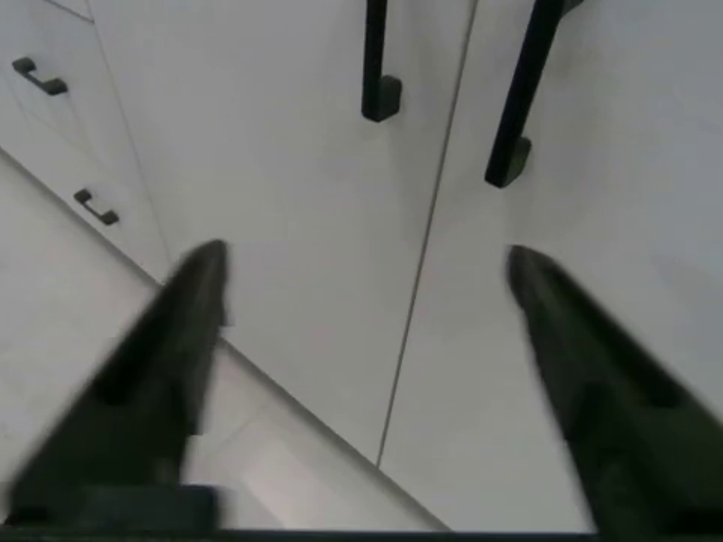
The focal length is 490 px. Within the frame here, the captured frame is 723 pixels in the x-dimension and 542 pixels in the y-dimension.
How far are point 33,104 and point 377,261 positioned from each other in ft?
2.280

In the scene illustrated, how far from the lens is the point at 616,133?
0.210m

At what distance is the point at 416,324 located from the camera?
37.8 cm

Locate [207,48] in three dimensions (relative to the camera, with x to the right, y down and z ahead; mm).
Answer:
(-116, -166, 361)

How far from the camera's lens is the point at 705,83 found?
0.180 m

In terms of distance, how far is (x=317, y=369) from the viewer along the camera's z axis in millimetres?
548

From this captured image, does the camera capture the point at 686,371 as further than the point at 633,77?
Yes

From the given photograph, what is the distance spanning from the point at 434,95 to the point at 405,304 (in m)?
0.164

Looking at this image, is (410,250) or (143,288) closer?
(410,250)

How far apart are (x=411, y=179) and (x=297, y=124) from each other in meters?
0.098

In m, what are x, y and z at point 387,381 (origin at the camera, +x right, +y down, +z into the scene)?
(0.023, 0.102, 0.456)

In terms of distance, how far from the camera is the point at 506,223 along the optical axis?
0.272 metres

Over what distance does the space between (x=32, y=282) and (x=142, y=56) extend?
756 mm

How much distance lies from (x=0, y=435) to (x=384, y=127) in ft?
2.733

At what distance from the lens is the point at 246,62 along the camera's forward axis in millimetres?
340

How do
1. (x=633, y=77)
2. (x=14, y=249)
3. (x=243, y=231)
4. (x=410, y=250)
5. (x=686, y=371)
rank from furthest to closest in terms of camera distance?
1. (x=14, y=249)
2. (x=243, y=231)
3. (x=410, y=250)
4. (x=686, y=371)
5. (x=633, y=77)

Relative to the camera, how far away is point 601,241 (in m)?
0.240

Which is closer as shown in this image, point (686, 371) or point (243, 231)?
point (686, 371)

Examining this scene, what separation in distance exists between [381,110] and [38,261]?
1.030 metres

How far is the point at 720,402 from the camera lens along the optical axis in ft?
0.819

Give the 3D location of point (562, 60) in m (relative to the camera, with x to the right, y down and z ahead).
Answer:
(0.084, -0.089, 0.212)

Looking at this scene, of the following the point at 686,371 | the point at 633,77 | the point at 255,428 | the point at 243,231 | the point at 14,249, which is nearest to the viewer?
the point at 633,77

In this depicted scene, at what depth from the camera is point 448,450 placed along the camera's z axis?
453mm
